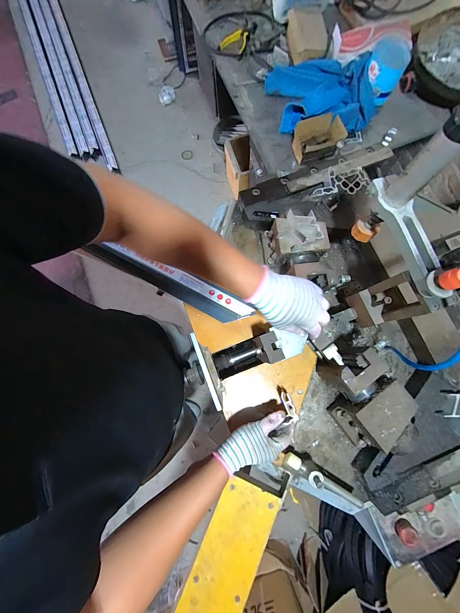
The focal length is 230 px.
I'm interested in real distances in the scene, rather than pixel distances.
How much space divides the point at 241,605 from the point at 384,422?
17.35 inches

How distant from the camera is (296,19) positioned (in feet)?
2.869

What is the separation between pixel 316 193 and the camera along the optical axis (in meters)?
0.540

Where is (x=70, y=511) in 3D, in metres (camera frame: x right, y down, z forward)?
(-0.116, 0.150, 0.170)

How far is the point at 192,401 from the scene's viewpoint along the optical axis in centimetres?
136.8

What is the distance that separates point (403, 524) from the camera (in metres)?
0.507

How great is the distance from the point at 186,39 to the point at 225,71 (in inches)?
55.79

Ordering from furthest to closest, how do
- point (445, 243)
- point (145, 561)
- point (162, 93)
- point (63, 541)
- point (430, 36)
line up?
point (162, 93) → point (430, 36) → point (445, 243) → point (145, 561) → point (63, 541)

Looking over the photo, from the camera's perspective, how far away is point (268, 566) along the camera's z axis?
1054 mm

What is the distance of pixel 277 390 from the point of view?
20.57 inches

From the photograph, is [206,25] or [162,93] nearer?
[206,25]

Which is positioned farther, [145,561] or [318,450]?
[318,450]

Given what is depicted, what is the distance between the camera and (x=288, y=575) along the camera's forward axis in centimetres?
102.4

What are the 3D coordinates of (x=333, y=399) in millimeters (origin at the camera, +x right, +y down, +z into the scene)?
(229, 206, 518)

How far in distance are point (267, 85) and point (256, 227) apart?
0.655 m

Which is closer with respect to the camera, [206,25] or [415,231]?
[415,231]

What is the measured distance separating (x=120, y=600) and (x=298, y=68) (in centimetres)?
134.0

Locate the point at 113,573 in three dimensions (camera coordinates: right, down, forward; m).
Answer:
(-0.148, 0.341, 0.298)

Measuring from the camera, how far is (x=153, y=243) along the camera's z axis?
1.026 feet

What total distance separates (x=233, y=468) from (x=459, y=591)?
132.4cm

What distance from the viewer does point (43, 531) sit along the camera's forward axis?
14.9 cm

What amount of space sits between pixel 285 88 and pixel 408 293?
2.790 feet

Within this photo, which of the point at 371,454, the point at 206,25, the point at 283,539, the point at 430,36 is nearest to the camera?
the point at 371,454
